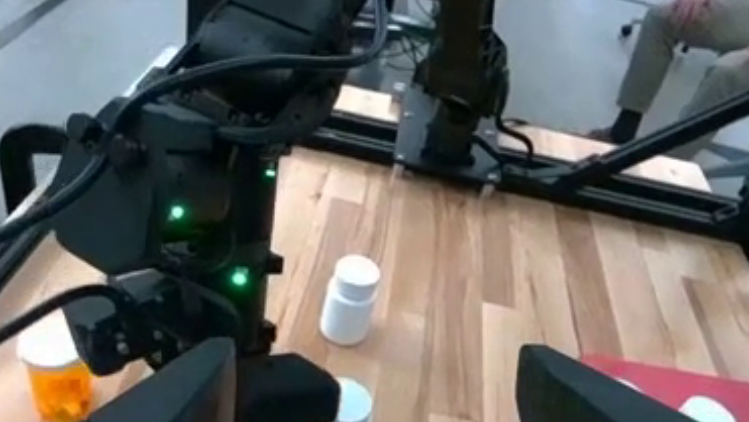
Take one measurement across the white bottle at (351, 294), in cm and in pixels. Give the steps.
Physical span ~ 7.8 cm
Opposite edges: (340, 344), (360, 256)
Apparent span = sqrt((360 - 340)**2 + (344 - 256)**2) = 90 px
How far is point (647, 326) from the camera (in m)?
0.63
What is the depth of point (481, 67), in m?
0.66
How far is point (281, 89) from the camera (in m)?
0.32
